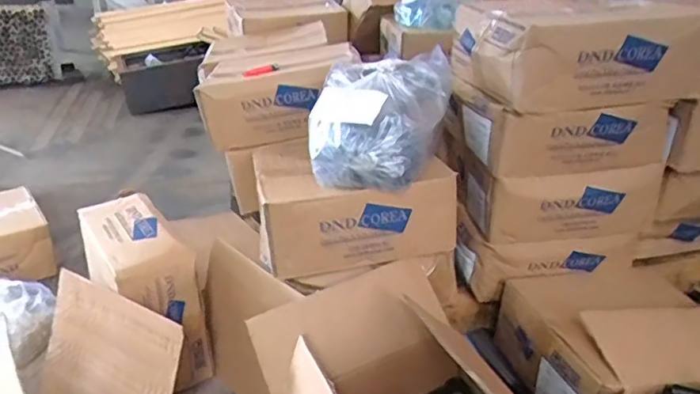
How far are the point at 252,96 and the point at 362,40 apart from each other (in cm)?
101.8

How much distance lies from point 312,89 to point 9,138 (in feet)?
6.328

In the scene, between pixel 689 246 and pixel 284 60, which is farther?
pixel 284 60

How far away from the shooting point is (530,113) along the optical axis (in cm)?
95.1

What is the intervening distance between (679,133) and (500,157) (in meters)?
0.311

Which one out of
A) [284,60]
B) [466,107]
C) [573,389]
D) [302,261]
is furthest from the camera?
[284,60]

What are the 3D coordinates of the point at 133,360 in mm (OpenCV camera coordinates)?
(-361, 272, 970)

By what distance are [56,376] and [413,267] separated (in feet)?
2.200

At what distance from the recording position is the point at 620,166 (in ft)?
3.271

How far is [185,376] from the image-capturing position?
3.582 feet

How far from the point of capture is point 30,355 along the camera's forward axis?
1.154 m

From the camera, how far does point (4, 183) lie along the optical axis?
211.4 centimetres

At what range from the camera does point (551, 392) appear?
944 millimetres

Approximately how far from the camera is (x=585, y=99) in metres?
0.940

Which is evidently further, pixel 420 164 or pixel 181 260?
pixel 181 260

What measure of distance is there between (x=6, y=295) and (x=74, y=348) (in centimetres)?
30.0

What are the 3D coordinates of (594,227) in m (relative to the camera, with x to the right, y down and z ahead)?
(0.438, 0.055, 1.045)

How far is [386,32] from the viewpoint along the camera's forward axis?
1.877 meters

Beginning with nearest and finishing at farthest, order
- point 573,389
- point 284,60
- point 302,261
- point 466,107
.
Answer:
point 573,389 < point 302,261 < point 466,107 < point 284,60

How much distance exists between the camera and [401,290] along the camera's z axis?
100.6cm

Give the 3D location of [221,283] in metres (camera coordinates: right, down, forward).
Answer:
(-0.253, 0.170, 1.143)

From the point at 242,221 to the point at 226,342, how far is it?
53.5 centimetres

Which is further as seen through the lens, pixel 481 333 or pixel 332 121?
pixel 481 333
